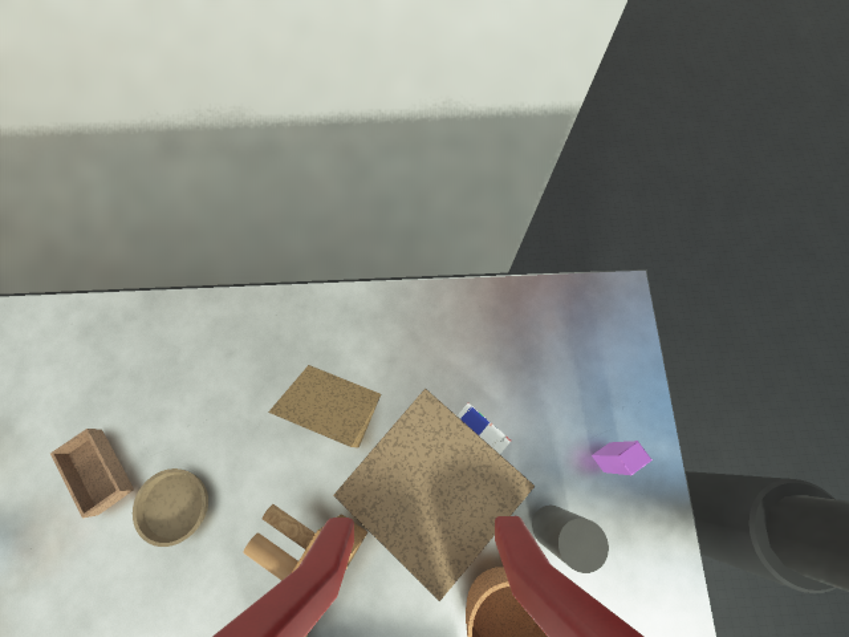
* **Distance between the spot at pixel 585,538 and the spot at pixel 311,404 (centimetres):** 24.9
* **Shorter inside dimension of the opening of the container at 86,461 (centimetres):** 3.1
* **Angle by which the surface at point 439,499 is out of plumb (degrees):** 82
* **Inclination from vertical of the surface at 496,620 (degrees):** 90
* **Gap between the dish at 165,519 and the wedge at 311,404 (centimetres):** 9.0
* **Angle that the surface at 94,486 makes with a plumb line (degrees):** 89
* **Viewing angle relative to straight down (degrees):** 16
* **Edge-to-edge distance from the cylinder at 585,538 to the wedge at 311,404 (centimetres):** 17.2
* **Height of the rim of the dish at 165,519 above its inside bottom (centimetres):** 0.9
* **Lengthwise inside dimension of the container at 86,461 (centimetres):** 6.3
